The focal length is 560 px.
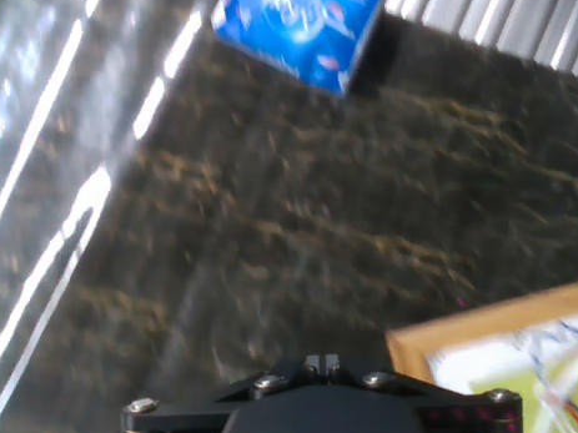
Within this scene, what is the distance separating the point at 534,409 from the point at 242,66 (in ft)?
1.370

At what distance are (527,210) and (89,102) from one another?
0.457m

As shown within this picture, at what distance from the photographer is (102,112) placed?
0.593 meters

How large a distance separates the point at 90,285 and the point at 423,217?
1.136 ft

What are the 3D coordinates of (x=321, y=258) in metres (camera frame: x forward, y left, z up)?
(0.572, -0.033, -0.043)

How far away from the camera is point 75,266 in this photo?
0.598m

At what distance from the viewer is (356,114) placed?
0.567m

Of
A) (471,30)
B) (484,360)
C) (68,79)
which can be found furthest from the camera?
(68,79)

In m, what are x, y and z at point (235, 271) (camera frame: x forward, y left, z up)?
(0.581, 0.054, -0.056)

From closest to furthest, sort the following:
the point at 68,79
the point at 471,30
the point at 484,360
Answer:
the point at 484,360, the point at 471,30, the point at 68,79

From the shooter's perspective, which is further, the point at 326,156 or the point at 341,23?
the point at 326,156

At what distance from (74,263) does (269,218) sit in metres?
0.204

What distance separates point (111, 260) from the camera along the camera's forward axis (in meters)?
0.594

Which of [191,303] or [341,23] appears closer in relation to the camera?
[341,23]

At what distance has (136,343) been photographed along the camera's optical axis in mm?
592

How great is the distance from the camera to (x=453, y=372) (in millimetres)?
509

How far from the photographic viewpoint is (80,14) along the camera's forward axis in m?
0.594

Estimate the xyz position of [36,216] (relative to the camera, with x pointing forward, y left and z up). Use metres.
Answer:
(0.602, 0.256, 0.000)

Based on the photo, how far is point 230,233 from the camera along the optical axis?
1.908 feet

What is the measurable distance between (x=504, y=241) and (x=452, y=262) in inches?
2.22

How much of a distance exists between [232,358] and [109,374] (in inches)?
5.00

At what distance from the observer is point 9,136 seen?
0.603m

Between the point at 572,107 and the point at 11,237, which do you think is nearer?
the point at 572,107
